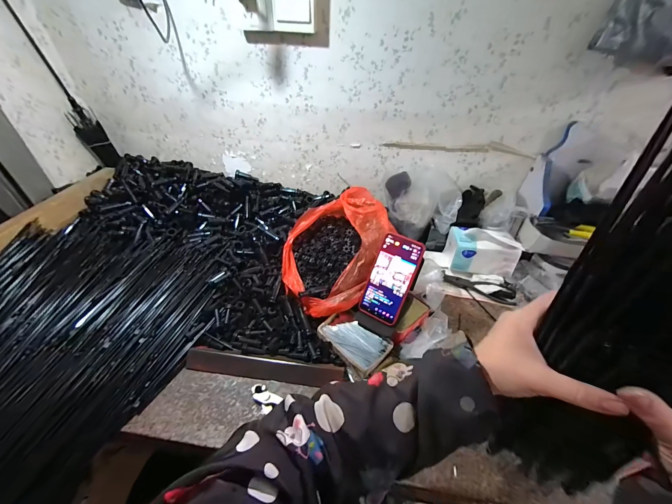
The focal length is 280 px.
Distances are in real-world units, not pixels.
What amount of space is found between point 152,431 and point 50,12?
0.911 meters

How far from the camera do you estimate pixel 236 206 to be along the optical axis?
85.3cm

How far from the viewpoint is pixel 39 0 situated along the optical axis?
24.34 inches

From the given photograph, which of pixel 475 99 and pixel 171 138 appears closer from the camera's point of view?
pixel 475 99

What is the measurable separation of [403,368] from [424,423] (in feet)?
0.188

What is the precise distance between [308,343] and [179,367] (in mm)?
243

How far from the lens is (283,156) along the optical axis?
2.702 feet

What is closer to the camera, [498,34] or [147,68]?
[498,34]

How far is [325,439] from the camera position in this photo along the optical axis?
0.267 metres

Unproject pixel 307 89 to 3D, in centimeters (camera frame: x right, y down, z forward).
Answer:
(-7.1, -40.0, 69.5)

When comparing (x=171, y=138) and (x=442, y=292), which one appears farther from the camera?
(x=171, y=138)

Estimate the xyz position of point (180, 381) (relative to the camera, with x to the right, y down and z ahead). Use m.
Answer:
(-0.284, 0.236, 0.516)

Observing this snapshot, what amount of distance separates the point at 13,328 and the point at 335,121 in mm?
809

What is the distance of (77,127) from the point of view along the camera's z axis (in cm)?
79.5

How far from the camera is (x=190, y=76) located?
0.705 metres

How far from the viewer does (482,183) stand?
78.8 centimetres

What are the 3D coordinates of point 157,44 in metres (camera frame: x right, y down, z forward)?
(-0.427, -0.498, 0.679)

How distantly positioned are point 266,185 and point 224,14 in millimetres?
403

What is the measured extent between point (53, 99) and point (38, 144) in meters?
0.124

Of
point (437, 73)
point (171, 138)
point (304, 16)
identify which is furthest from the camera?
point (171, 138)

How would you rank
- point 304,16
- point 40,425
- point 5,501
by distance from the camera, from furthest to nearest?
point 304,16, point 40,425, point 5,501

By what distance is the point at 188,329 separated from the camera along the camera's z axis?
1.833 feet

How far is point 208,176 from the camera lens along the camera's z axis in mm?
882
